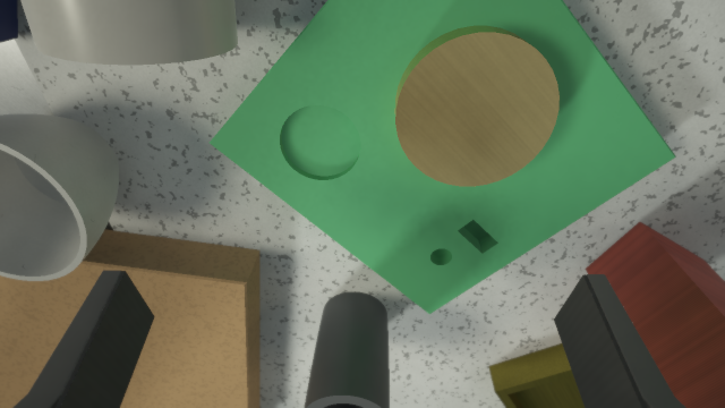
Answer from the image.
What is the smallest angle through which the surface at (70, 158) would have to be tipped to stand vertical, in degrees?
roughly 8 degrees
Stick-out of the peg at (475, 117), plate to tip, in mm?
roughly 10 mm
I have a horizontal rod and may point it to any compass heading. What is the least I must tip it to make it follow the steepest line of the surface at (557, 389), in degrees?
roughly 0 degrees
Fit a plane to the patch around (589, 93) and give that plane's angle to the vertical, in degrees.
roughly 90 degrees
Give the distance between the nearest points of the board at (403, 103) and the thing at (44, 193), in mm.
roughly 38 mm
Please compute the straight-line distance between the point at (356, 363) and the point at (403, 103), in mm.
roughly 101 mm
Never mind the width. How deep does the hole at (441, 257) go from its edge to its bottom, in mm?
roughly 6 mm
